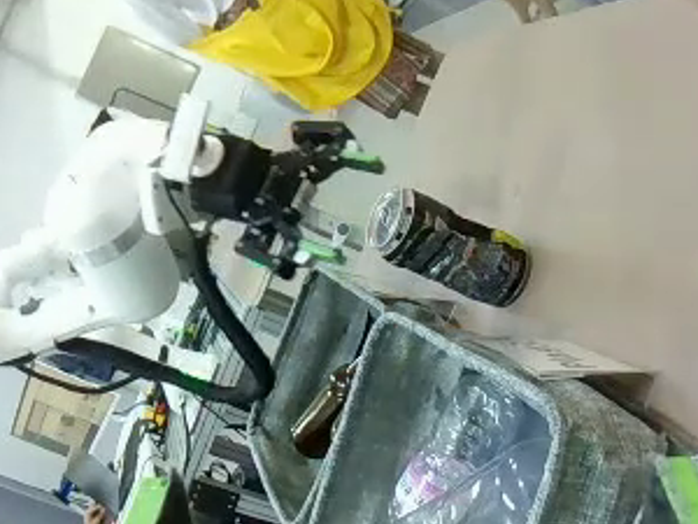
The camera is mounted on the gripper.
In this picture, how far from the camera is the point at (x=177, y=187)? Somewhere near 762 mm.
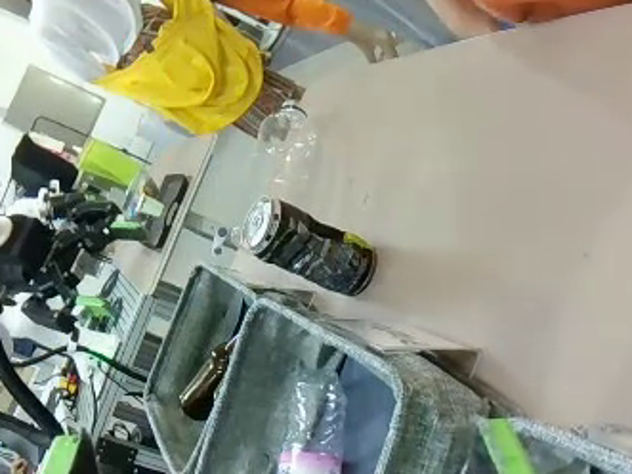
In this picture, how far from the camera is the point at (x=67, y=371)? Somewhere near 2285 mm.
